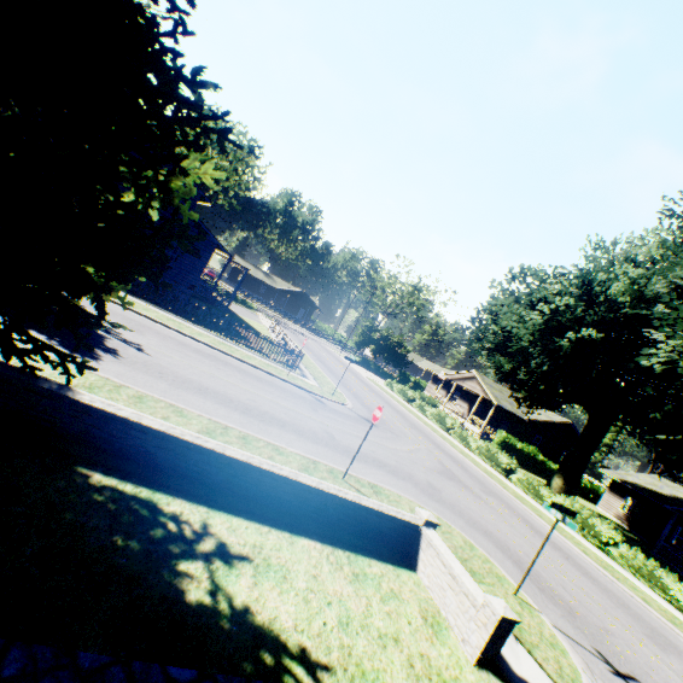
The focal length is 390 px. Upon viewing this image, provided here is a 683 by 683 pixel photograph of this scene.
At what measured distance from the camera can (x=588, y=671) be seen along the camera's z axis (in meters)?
7.97

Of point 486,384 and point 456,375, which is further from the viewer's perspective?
point 456,375

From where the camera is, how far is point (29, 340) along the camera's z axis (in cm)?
573

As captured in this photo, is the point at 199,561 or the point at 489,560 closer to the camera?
the point at 199,561

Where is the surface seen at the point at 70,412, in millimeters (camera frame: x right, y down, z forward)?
(-4380, 1154, 6213)

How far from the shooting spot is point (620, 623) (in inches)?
458

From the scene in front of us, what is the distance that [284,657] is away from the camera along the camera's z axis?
15.3ft

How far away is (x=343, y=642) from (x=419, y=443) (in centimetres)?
1780

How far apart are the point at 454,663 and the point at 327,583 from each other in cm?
230

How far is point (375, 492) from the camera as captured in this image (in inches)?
437

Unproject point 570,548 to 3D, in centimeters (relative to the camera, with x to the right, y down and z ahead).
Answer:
(1020, 927, 1734)

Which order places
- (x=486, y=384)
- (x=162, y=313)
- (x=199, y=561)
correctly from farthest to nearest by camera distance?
(x=486, y=384) > (x=162, y=313) > (x=199, y=561)

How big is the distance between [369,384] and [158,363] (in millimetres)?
29177

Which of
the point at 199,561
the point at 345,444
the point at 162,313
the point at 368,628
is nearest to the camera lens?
the point at 199,561

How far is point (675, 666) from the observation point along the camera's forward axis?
10.6 metres

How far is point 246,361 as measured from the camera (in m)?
18.9

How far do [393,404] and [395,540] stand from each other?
25.6 metres

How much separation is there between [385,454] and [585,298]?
17373 mm

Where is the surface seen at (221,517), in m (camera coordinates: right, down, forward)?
(-2.05, 3.00, 6.57)

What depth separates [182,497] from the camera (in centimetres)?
652

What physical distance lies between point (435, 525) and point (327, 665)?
4494 mm

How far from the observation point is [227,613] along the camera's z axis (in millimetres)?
4821

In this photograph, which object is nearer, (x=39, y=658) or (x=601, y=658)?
(x=39, y=658)
